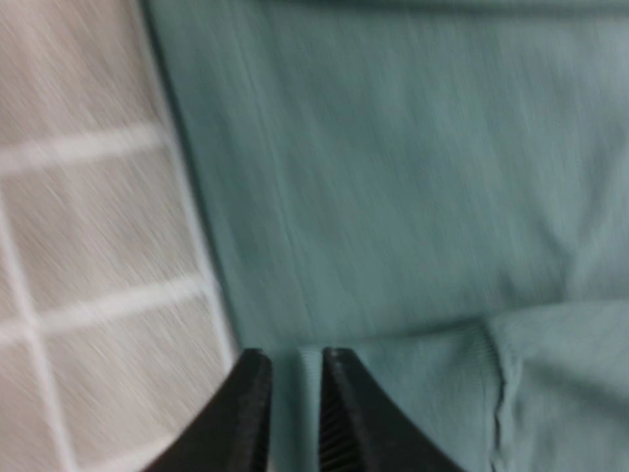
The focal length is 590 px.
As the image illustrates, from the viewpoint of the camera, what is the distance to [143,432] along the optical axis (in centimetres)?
17.1

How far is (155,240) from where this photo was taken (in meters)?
0.17

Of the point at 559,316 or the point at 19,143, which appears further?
the point at 559,316

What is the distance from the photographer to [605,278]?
0.20m

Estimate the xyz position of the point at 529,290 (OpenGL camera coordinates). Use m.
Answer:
(0.069, -0.018, -0.194)

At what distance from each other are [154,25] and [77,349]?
0.10 meters

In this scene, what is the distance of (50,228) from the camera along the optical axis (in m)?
0.17

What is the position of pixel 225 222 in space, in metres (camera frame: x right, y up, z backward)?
(-0.027, 0.004, -0.175)

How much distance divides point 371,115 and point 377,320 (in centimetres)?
6.3

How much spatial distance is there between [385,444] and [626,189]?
157mm

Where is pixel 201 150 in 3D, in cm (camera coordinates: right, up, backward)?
(-3.3, 2.5, -17.3)

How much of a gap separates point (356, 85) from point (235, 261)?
65 mm

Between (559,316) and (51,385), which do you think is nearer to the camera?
(51,385)

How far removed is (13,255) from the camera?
16.4cm

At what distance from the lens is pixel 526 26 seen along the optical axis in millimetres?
192

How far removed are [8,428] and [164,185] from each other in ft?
0.27

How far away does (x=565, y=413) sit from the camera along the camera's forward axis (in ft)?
0.65

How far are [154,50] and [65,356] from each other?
92mm

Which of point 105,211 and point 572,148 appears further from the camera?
point 572,148

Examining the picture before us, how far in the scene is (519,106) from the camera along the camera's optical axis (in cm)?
19.2

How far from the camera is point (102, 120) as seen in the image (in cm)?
16.7
